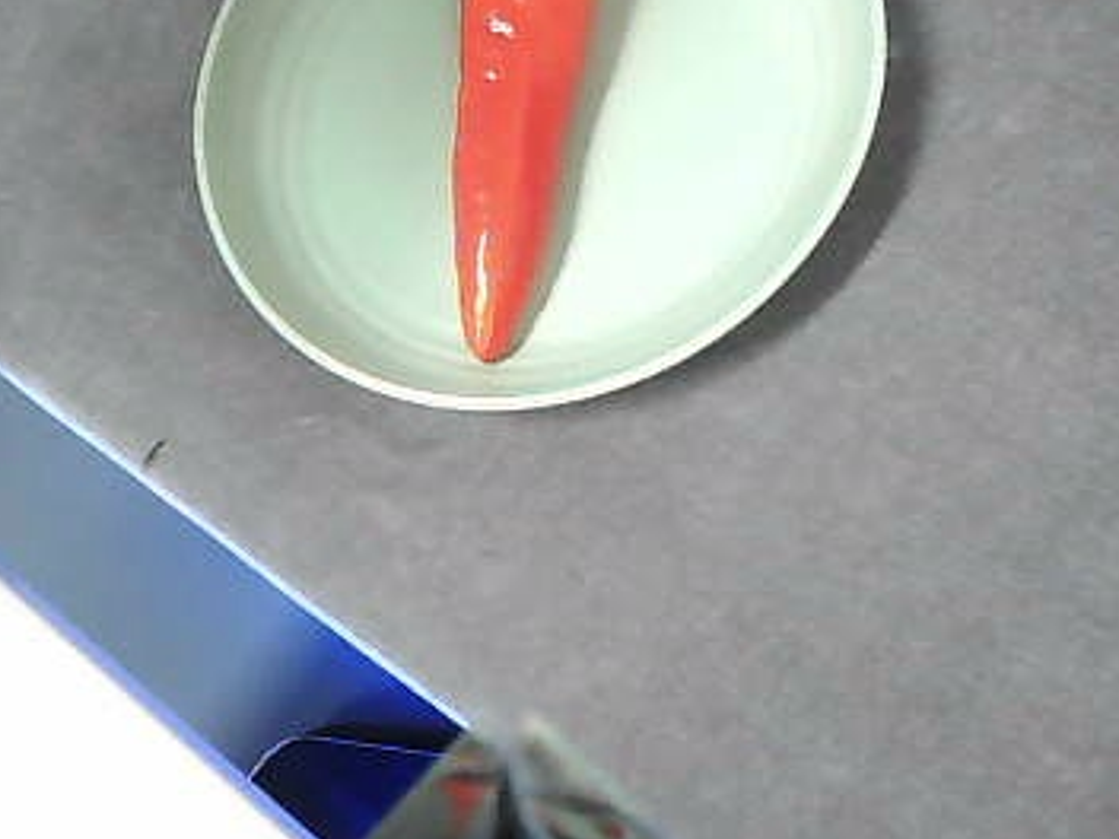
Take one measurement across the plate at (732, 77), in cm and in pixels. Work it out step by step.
Actual size ≈ 19.8 cm
Edges: (205, 199), (881, 8)
Size in pixels = √((881 − 205)² + (199 − 8)²) = 702 px
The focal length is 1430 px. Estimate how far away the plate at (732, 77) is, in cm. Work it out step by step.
Distance from the camera = focal length × actual size ÷ size in pixels = 1430 × 19.8 ÷ 702 = 40.3 cm
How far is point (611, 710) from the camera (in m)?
0.378
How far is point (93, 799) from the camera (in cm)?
40.3
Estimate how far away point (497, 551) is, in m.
0.397
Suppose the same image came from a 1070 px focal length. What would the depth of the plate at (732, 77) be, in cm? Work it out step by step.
Distance from the camera = focal length × actual size ÷ size in pixels = 1070 × 19.8 ÷ 702 = 30.2 cm
